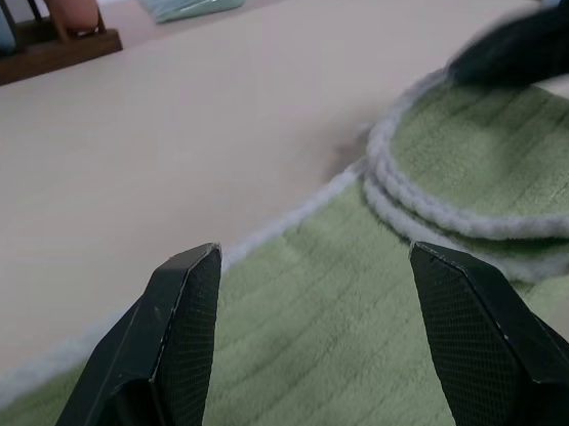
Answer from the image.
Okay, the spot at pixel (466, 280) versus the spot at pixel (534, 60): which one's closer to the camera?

the spot at pixel (466, 280)

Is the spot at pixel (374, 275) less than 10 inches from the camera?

yes

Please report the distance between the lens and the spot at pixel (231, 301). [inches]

6.2 inches

